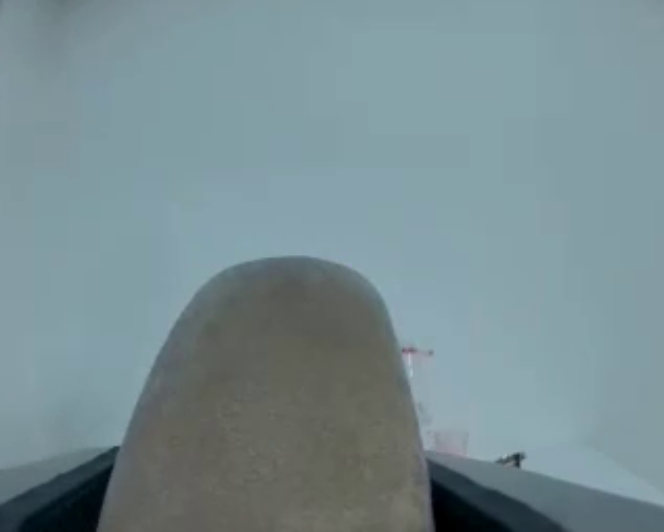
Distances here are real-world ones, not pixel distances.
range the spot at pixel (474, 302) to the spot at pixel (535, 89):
59 centimetres
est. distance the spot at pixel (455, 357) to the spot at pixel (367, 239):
33 centimetres
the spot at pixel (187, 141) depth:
76 centimetres
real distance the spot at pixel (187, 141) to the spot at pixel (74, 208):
41 centimetres
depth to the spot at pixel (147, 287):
72 centimetres
